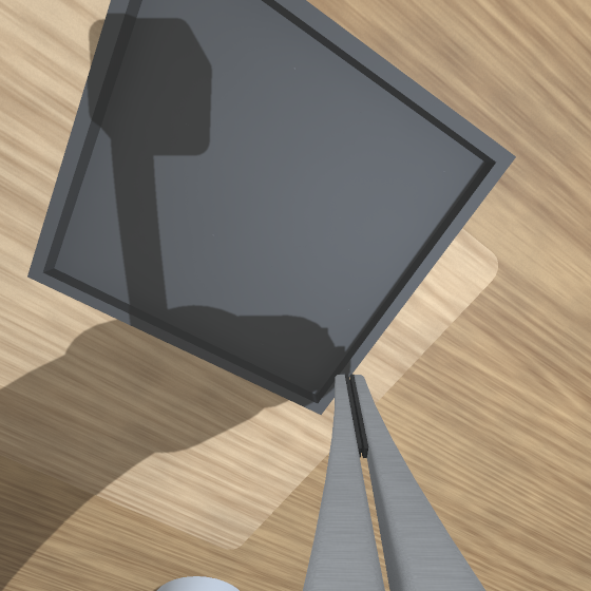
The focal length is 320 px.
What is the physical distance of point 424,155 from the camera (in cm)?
16.0

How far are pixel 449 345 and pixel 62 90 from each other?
25.2cm

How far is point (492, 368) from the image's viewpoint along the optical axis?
21.0cm

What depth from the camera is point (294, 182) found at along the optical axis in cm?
16.4

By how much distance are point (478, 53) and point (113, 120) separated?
0.18 m

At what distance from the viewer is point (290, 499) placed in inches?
9.87

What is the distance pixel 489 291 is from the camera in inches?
7.50

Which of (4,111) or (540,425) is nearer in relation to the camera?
(4,111)

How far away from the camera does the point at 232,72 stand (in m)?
0.15

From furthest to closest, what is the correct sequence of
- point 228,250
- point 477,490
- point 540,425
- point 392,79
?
point 477,490, point 540,425, point 228,250, point 392,79

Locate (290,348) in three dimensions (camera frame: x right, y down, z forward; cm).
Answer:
(-0.3, 3.3, 19.8)

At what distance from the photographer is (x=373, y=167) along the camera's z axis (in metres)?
0.16

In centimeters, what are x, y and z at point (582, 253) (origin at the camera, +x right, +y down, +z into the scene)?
(16.5, -2.4, 18.3)

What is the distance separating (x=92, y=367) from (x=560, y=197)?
29.5 cm

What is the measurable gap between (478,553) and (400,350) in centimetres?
22.3

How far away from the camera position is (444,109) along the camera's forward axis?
0.14 metres

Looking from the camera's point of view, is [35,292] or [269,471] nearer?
[35,292]

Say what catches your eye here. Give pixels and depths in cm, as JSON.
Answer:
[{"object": "tray", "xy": [256, 188], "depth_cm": 16.4}]
